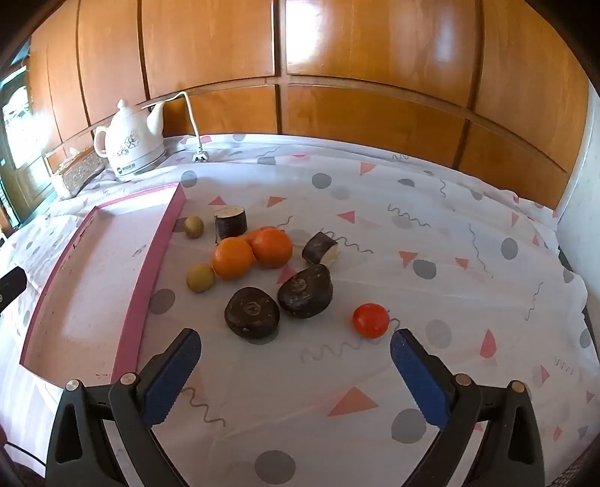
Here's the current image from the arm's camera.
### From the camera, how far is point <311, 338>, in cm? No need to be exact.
18

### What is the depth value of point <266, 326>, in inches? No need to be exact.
7

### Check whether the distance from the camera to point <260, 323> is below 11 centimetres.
nope

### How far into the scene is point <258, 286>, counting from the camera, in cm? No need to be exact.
22

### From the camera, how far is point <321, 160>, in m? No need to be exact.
0.34

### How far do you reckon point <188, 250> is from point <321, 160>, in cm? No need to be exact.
24

